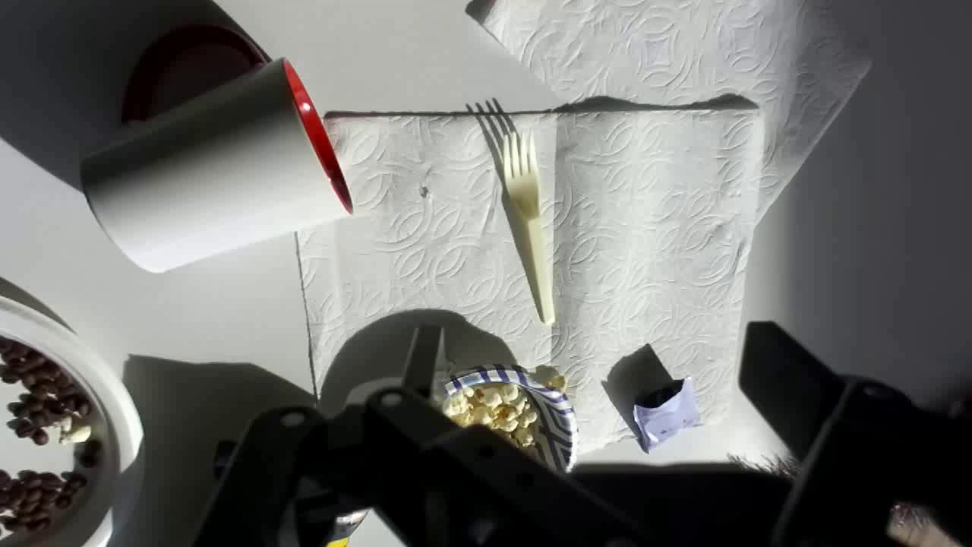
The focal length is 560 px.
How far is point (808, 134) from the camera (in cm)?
45.7
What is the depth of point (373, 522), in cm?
44.9
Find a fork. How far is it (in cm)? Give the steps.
Location: (521, 172)
Opposite edges: (515, 133), (539, 316)
Size in pixels = sqrt((539 - 515)^2 + (316 - 133)^2) = 185 px
True size: about 14.2 cm
Depth = focal length * true size / size in pixels = 560 * 14.2 / 185 = 43.0 cm
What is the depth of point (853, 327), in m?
0.537
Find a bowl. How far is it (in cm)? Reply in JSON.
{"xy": [86, 523], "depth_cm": 37.7}
